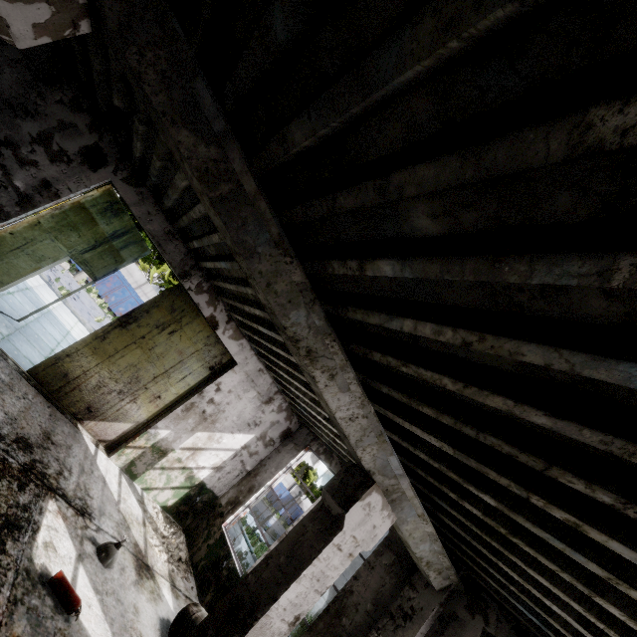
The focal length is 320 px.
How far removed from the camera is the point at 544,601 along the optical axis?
11.7 feet

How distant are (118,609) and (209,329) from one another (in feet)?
19.4

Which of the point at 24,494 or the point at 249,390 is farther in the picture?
the point at 249,390

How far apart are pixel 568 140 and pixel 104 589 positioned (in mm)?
7488

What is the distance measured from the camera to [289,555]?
3883mm

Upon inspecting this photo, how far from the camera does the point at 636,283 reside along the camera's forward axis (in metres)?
1.18

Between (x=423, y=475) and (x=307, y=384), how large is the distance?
10.7 feet

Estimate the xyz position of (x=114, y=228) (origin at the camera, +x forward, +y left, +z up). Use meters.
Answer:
(8.45, 5.40, 2.39)

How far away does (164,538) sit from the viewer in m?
7.75

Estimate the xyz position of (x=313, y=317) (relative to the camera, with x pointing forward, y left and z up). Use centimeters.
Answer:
(324, 6, 2)

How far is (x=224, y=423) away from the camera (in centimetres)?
947

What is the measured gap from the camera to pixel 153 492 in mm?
8727

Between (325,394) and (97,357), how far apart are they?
699 cm

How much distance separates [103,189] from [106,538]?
24.1 ft

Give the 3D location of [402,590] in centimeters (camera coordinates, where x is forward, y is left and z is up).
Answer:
(563, -149, -481)

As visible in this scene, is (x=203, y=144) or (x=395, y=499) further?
(x=395, y=499)

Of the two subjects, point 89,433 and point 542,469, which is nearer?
point 542,469

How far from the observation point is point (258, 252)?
2.92 meters

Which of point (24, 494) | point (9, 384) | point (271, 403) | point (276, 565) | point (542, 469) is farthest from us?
point (271, 403)

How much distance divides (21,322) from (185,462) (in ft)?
20.1

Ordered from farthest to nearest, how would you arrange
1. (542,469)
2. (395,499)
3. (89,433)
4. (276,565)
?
(89,433) → (395,499) → (276,565) → (542,469)

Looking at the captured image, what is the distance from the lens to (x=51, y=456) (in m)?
6.02

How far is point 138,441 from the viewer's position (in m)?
8.34
